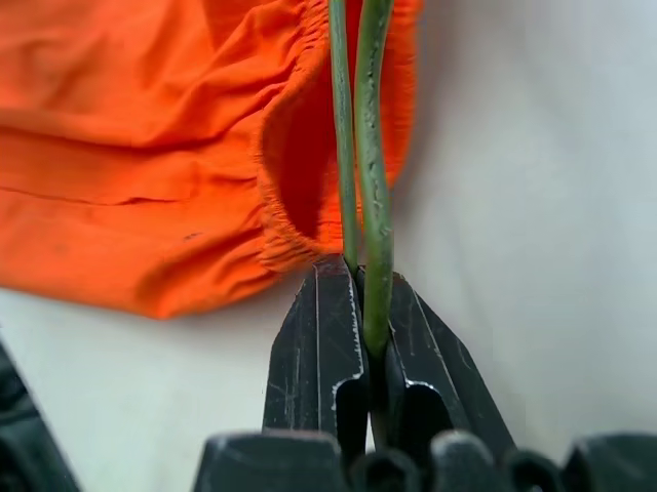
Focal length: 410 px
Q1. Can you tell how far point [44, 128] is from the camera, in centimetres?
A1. approx. 22.2 cm

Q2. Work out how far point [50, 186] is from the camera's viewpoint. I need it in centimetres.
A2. approx. 21.9 cm

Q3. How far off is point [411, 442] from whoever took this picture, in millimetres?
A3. approx. 62 mm

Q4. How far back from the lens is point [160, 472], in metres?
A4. approx. 0.164 m

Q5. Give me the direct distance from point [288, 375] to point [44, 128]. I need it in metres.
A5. approx. 0.234 m

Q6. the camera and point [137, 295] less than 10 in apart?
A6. yes

